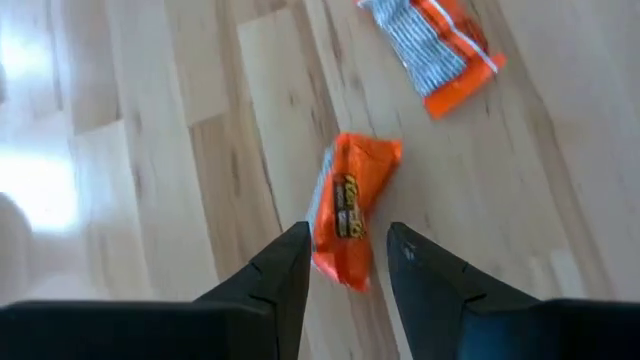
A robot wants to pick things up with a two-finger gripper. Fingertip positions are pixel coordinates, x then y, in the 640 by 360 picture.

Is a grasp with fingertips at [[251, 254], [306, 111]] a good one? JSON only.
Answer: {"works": false, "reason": "misses"}

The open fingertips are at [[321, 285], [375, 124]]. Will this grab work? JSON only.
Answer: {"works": true}

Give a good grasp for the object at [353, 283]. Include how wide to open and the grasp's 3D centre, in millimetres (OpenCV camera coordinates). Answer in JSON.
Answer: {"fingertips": [[320, 285], [382, 122]], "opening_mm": 89, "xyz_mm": [15, 11, 166]}

